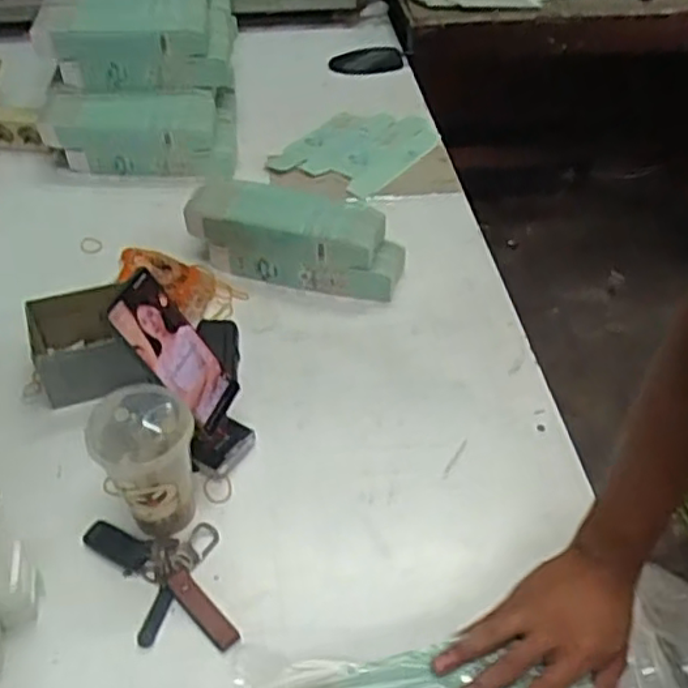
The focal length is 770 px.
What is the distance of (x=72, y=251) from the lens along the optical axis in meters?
1.041

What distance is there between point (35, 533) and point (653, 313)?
5.028 ft

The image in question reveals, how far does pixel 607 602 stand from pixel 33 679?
47.3 centimetres

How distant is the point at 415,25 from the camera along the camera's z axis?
1357 millimetres

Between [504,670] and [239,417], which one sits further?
[239,417]

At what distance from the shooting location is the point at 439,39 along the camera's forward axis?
1.365m

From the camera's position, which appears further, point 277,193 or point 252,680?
point 277,193

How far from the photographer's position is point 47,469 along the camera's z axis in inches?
31.36

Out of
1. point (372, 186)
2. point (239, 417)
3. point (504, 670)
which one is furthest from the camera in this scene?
point (372, 186)

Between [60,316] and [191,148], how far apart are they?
36.8cm

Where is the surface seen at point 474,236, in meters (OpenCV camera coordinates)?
(0.178, -0.146, 1.042)

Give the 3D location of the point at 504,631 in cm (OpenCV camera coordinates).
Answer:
(12.1, 21.6, 57.3)

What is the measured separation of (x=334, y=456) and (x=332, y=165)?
1.823 feet

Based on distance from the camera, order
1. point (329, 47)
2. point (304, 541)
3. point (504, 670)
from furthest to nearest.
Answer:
1. point (329, 47)
2. point (304, 541)
3. point (504, 670)

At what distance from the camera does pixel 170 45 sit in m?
1.115

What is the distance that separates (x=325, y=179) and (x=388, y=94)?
342 mm

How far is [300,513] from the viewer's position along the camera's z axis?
30.37 inches

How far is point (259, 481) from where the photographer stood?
0.788 m

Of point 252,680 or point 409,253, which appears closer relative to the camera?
point 252,680

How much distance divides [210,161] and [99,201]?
0.172 metres

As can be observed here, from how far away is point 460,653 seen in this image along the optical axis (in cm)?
56.8

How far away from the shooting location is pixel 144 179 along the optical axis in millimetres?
1179

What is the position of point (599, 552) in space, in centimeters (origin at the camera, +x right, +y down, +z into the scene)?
(19.0, 15.5, 56.4)
